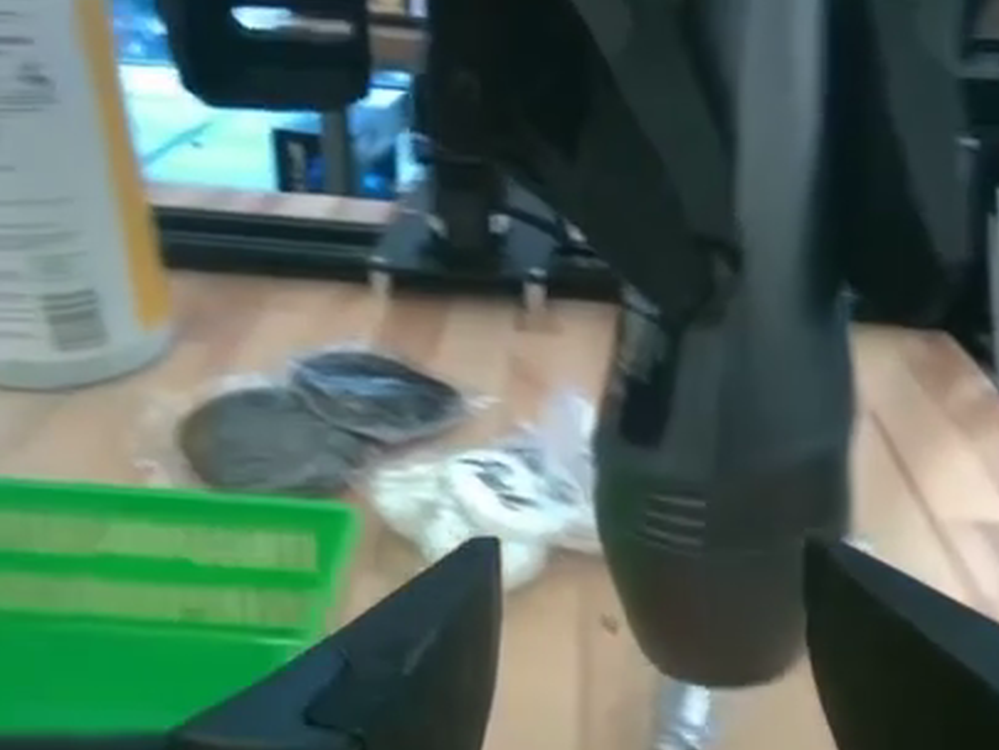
Where do I need to move, side to side and up and down, to be pointing at the green basket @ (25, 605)?
1. right by 21.0 centimeters; down by 9.8 centimeters
2. right by 21.0 centimeters; up by 9.8 centimeters
3. left by 21.0 centimeters; up by 9.8 centimeters
4. left by 21.0 centimeters; down by 9.8 centimeters
4. left by 21.0 centimeters; down by 9.8 centimeters
Does the TCP fall short of the green basket after 7 centimeters along its heading?
1. Yes
2. No
1. Yes
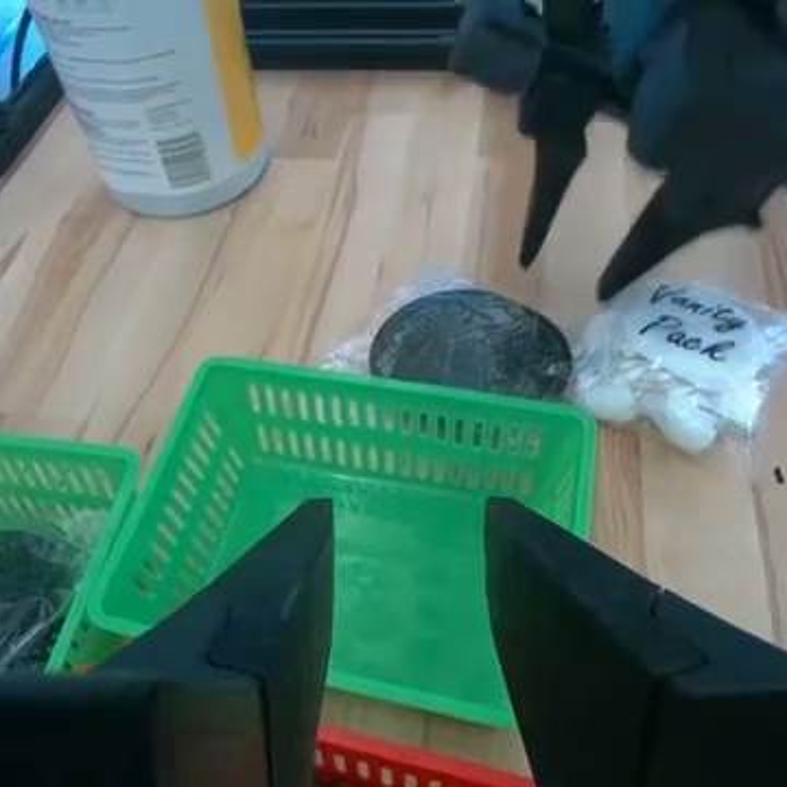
Does the TCP fall short of the green basket @ (289, 436) after 45 centimeters along its heading?
1. No
2. Yes
1. No
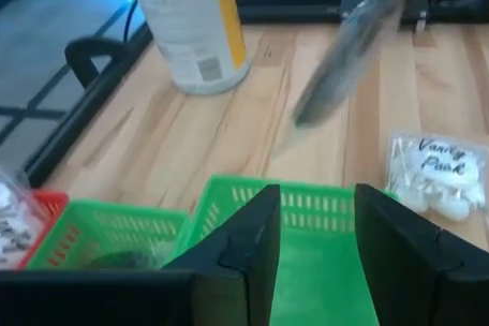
Does the TCP fall short of the green basket @ (321, 290) after 28 centimeters along its heading?
1. No
2. Yes
1. No
